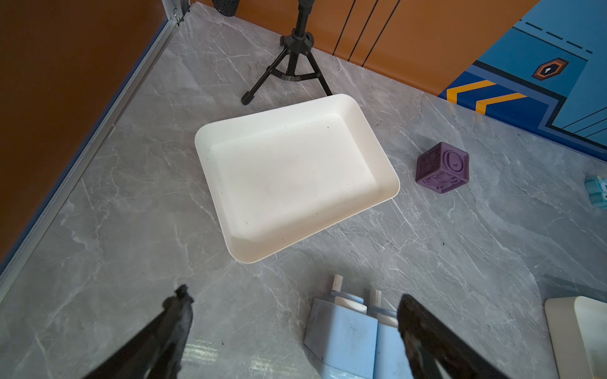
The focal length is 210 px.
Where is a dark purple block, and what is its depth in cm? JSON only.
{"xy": [441, 174], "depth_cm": 35.5}
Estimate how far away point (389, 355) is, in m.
0.212
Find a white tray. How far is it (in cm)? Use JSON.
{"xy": [298, 169], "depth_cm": 34.8}
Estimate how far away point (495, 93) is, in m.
0.492
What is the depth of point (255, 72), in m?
0.400
